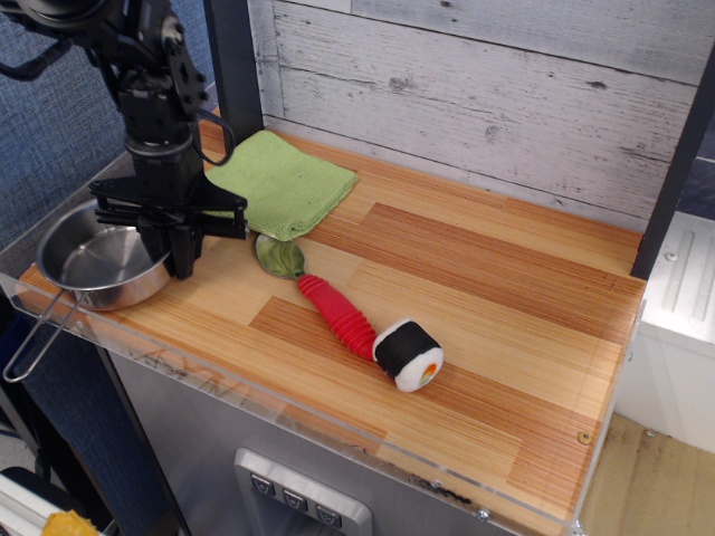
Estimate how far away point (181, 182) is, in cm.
42.3
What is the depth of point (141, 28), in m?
0.33
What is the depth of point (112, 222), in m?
0.46
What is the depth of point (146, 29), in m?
0.33
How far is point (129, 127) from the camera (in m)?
0.40
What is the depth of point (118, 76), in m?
0.39
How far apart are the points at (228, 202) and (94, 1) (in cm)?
17.4
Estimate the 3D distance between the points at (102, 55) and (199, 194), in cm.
10.6
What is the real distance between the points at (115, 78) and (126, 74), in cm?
1.5
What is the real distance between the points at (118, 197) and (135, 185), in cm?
1.4
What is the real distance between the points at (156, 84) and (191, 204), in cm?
8.0
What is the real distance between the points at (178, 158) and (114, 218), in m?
0.08
